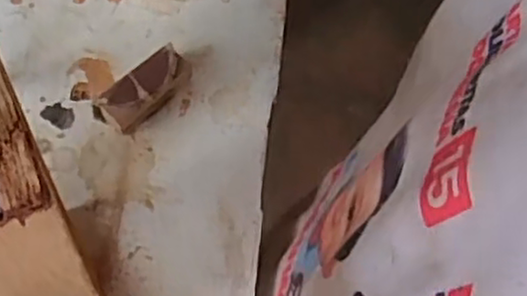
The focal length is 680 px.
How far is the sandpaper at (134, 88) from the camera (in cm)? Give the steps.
Opposite edges: (104, 121), (183, 57)
Real size: about 8.9 cm
Size in pixels = sqrt((183 - 104)^2 + (121 - 57)^2) = 102 px
Distance = focal length * real size / size in pixels = 680 * 8.9 / 102 = 59.3 cm
